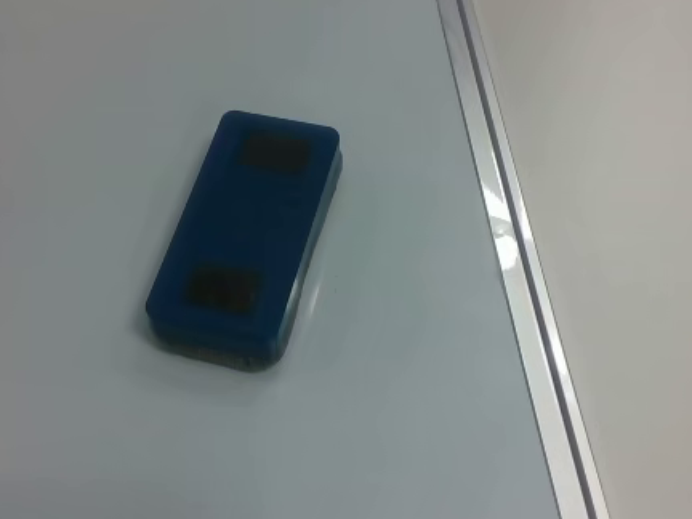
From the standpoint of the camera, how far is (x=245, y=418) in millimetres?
376

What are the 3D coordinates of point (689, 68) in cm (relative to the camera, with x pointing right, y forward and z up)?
(17.2, 50.1, 9.6)

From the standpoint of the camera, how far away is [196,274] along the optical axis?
38.7 cm

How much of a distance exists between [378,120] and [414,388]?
146 millimetres

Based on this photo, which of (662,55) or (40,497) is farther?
(662,55)

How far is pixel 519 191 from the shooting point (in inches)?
17.67

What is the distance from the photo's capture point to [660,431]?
380 millimetres

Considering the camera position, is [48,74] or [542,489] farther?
[48,74]

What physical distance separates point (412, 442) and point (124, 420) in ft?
0.363

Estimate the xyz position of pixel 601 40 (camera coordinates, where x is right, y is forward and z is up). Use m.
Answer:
(0.132, 0.512, 0.113)

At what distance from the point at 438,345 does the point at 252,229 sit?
0.089 metres

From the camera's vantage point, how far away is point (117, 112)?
0.471m

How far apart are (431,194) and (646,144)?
0.108 meters

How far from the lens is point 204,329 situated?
14.78 inches

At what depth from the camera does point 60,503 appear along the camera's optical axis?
1.158 feet

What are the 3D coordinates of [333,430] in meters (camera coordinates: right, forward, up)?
(-0.005, 0.375, -0.065)

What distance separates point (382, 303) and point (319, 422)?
0.061 m

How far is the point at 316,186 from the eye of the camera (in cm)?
41.5

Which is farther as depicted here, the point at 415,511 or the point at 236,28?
the point at 236,28

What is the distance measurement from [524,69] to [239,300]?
0.209 meters

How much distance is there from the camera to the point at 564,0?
530mm
